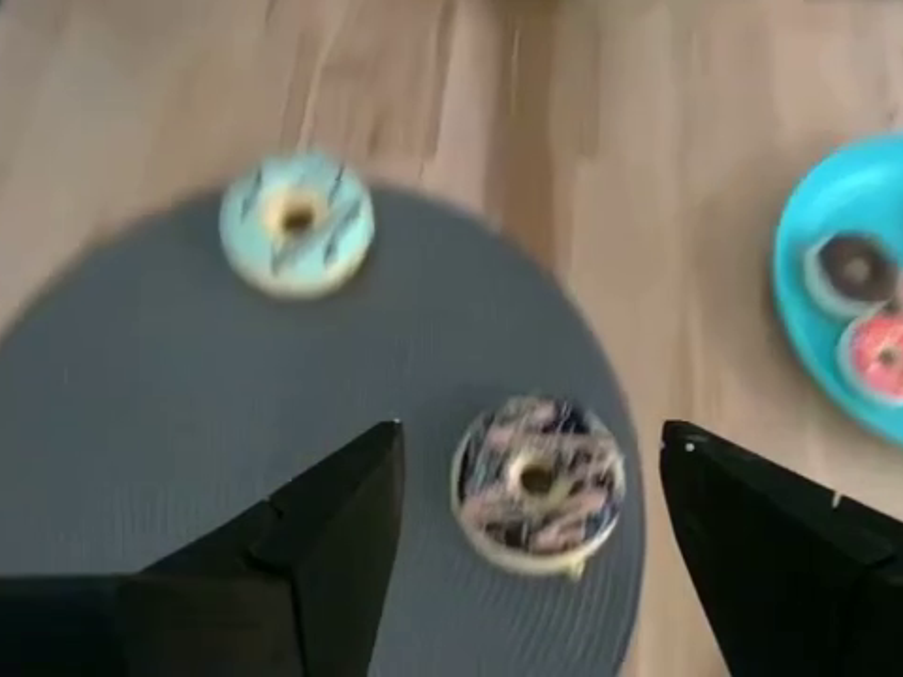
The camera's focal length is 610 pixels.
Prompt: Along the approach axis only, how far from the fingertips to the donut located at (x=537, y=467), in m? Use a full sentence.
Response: For the fingertips to be even with the donut located at (x=537, y=467), the arm must advance 0.160 meters.

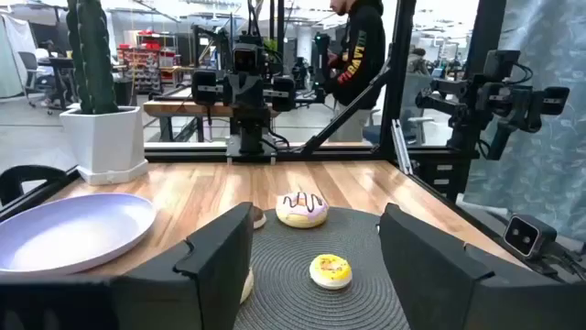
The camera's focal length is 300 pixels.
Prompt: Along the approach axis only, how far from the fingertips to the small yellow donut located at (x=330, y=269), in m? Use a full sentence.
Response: For the fingertips to be even with the small yellow donut located at (x=330, y=269), the arm must advance 0.180 meters.

